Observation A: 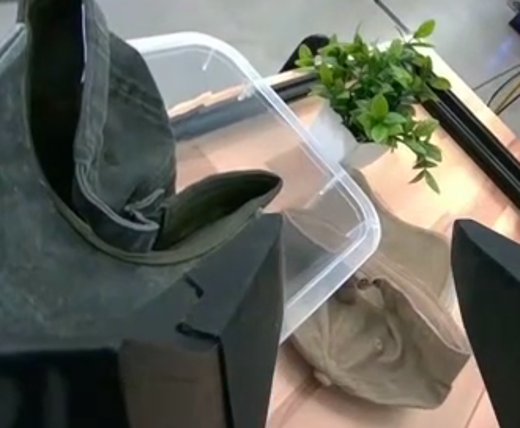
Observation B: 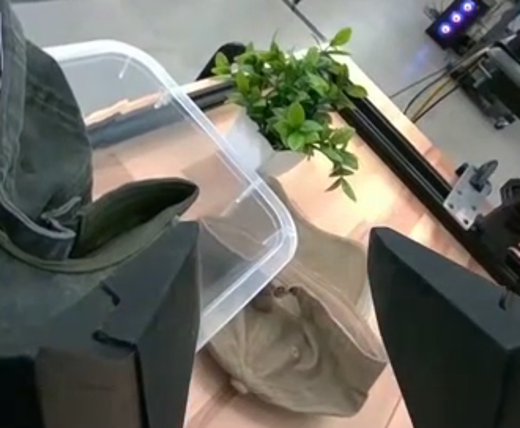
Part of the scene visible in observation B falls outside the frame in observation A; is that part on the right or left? right
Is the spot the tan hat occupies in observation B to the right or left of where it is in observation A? left
